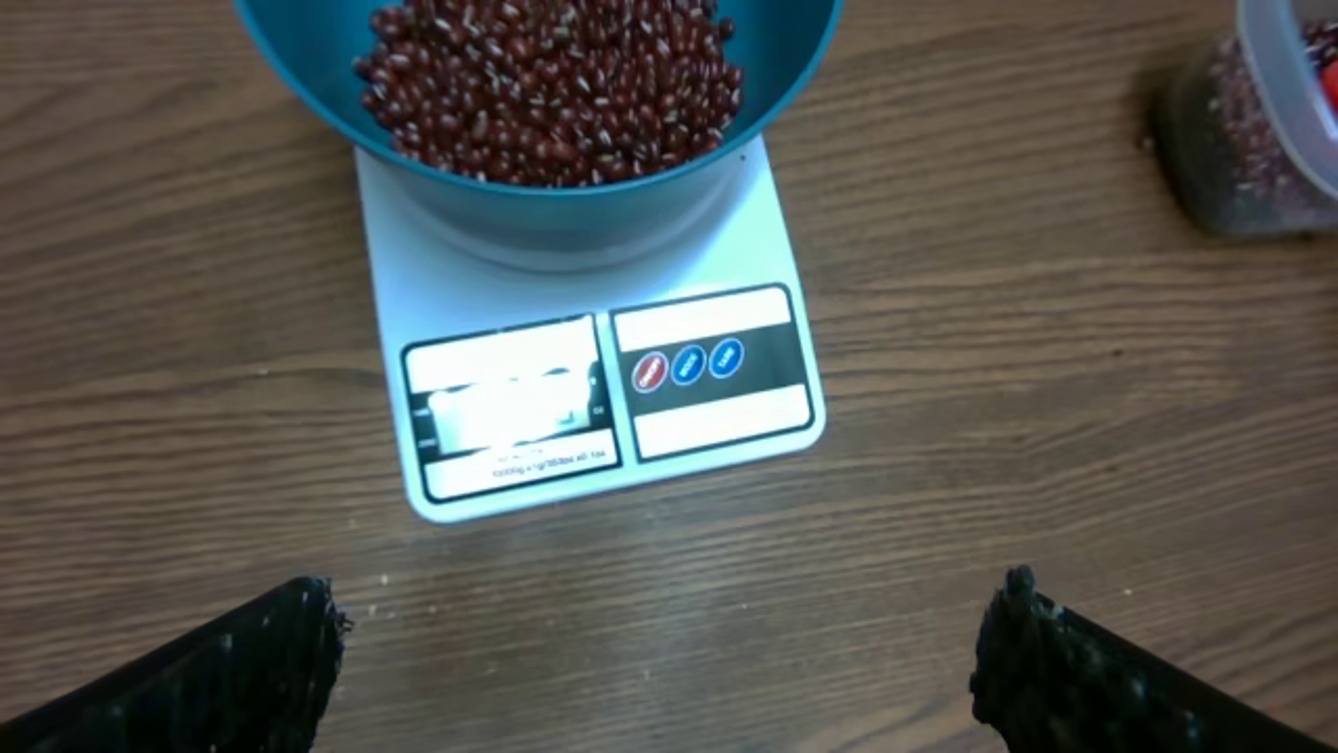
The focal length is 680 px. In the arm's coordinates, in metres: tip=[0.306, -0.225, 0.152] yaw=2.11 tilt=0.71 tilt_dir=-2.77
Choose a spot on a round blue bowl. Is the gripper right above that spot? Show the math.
Round blue bowl: at (308, 32)
Going straight down, the gripper lands at: (605, 572)
Gap right in the image ≈ -0.096 m
Gap up in the image ≈ 0.154 m
Image right, in the arm's axes = (cos(yaw), sin(yaw)) = (cos(2.11), sin(2.11)) = (-0.513, 0.858)
Image up, in the arm's axes = (-sin(yaw), cos(yaw)) = (-0.858, -0.513)
Move = gap right * image right + gap up * image up = -0.096 * (-0.513, 0.858) + 0.154 * (-0.858, -0.513) = (-0.083, -0.161) m
Target = tip + move = (0.306, -0.225) + (-0.083, -0.161) = (0.223, -0.386) m
Length of the move = sqrt((-0.083)^2 + (-0.161)^2) = 0.181 m
Lined up (within 0.02 m)? 0.181 >= 0.02, so no
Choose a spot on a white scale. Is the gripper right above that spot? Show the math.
White scale: at (611, 377)
Going straight down, the gripper lands at: (605, 572)
Gap right in the image ≈ -0.001 m
Gap up in the image ≈ 0.068 m
Image right, in the arm's axes = (cos(yaw), sin(yaw)) = (cos(2.11), sin(2.11)) = (-0.513, 0.858)
Image up, in the arm's axes = (-sin(yaw), cos(yaw)) = (-0.858, -0.513)
Move = gap right * image right + gap up * image up = -0.001 * (-0.513, 0.858) + 0.068 * (-0.858, -0.513) = (-0.058, -0.036) m
Target = tip + move = (0.306, -0.225) + (-0.058, -0.036) = (0.248, -0.261) m
Length of the move = sqrt((-0.058)^2 + (-0.036)^2) = 0.068 m
Lined up (within 0.02 m)? 0.068 >= 0.02, so no
